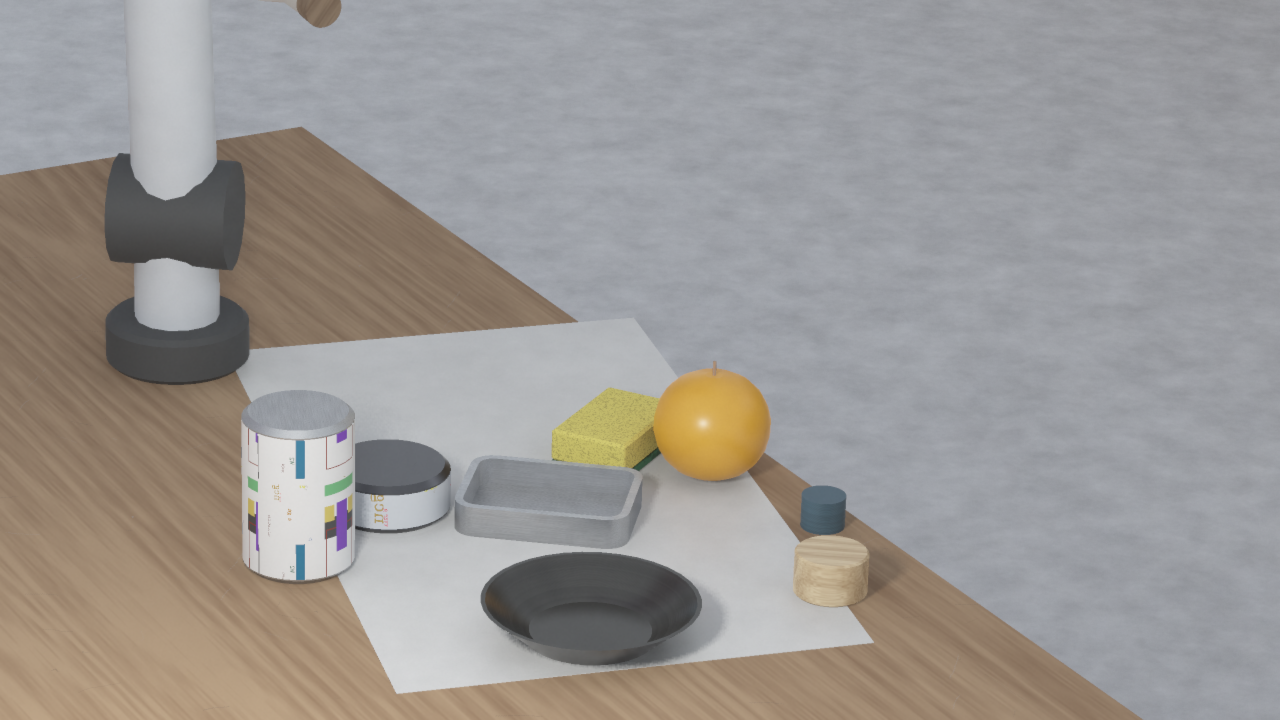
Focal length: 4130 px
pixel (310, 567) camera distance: 2.69 metres.
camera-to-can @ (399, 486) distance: 2.76 metres.
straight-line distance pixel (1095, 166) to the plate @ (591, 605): 3.33 metres.
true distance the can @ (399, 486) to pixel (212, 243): 0.30 metres.
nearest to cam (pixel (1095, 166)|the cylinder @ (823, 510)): The cylinder @ (823, 510).
